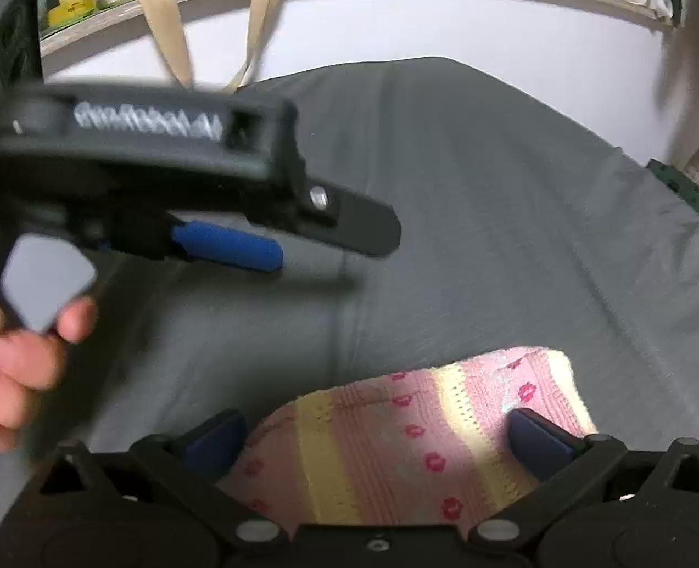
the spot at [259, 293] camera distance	23.0 centimetres.
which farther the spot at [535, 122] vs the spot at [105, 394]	The spot at [535, 122].
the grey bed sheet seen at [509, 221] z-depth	26.4 centimetres.
